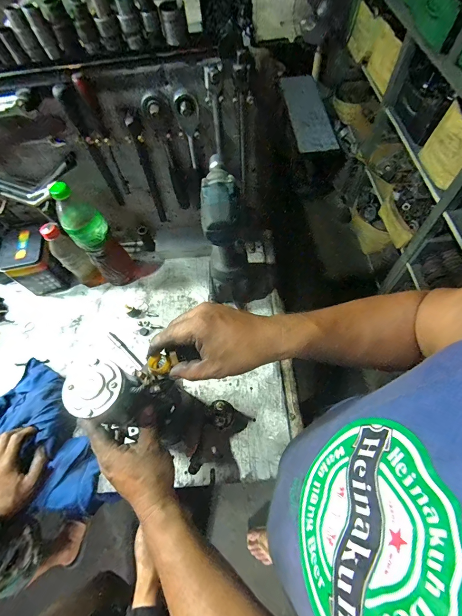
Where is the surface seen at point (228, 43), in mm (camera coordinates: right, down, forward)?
(-3, -375, 432)

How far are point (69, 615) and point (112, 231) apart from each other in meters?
0.855

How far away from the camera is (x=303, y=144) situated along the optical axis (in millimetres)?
1748

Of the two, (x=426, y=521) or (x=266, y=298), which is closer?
(x=426, y=521)

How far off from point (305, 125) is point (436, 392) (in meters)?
1.876

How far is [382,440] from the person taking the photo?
0.271 metres

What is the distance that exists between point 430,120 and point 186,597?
1688 millimetres

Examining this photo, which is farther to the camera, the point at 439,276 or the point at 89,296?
the point at 439,276

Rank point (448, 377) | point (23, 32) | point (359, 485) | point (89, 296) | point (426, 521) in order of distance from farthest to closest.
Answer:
point (89, 296)
point (23, 32)
point (359, 485)
point (448, 377)
point (426, 521)

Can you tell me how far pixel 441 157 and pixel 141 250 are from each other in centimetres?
110.3

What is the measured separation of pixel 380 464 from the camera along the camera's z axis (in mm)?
252

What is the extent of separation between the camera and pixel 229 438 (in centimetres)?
58.3

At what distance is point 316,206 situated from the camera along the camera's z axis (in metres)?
1.808

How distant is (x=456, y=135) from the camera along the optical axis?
1004 mm

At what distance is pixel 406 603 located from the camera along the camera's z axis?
0.644 ft

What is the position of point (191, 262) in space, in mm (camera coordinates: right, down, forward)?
(-101, -117, 777)

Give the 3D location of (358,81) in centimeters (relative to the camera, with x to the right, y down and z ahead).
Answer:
(85.2, -151.2, 203.1)

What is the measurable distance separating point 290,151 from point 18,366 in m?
1.748

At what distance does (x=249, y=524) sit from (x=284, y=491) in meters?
1.131

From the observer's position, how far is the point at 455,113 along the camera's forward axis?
3.296ft

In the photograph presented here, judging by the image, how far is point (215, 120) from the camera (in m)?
0.517

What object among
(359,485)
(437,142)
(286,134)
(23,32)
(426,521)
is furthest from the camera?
(286,134)

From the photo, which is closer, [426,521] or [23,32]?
[426,521]
